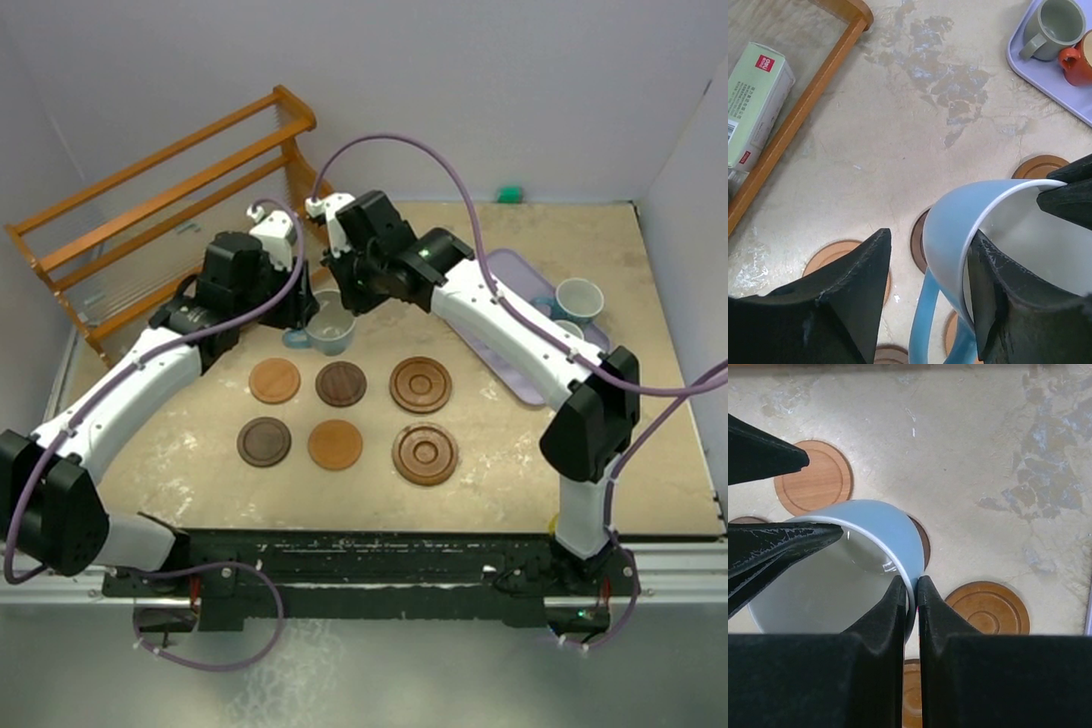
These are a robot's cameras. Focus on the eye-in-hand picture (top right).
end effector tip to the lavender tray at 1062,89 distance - 14 in
